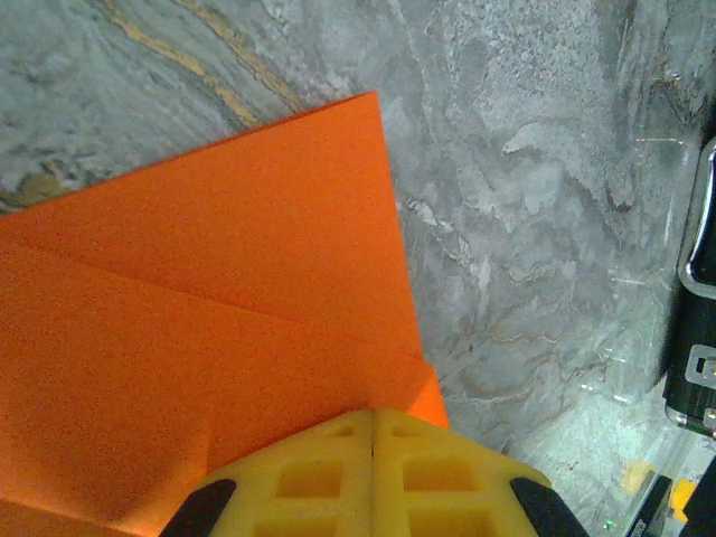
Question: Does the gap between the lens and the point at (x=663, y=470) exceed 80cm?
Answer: No.

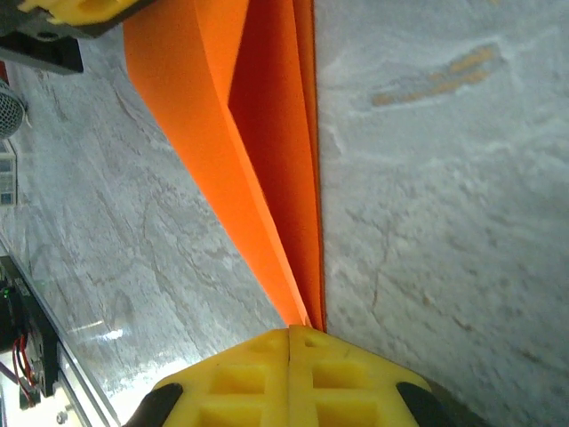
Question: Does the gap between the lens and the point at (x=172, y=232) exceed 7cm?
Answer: Yes.

